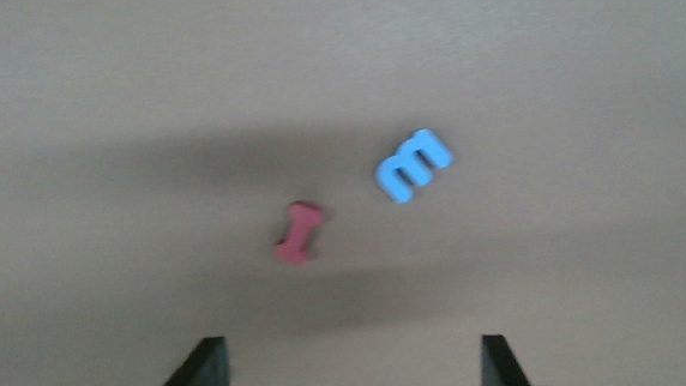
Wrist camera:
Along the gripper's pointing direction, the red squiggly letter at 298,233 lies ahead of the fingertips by 8.2 centimeters.
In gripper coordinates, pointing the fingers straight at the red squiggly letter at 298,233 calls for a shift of 3.4 centimeters left and 2.1 centimeters up.
